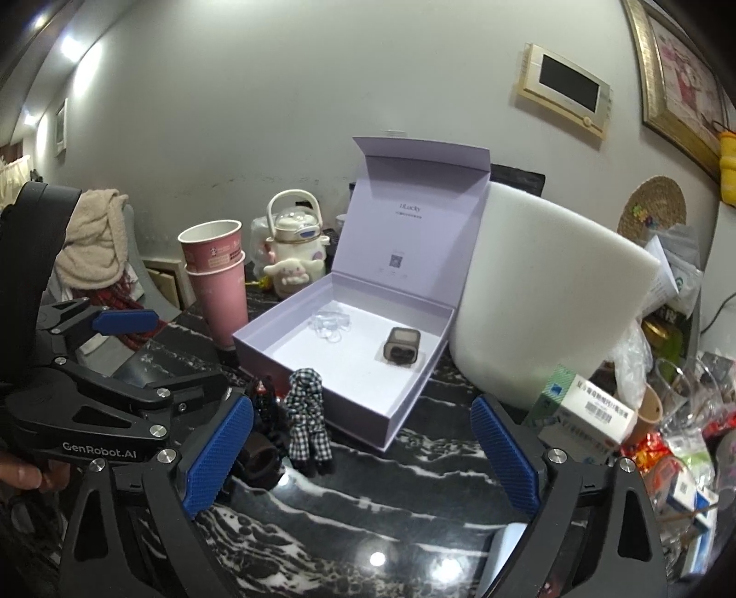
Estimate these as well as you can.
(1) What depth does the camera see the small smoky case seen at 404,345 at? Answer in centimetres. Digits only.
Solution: 36.3
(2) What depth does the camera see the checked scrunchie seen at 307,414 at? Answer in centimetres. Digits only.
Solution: 25.5
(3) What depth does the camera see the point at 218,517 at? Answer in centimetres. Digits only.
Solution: 18.9
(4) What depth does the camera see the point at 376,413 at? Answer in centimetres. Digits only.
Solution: 24.8
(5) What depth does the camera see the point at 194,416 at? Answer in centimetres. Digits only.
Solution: 28.2
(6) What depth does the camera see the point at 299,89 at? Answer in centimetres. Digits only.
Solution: 52.1
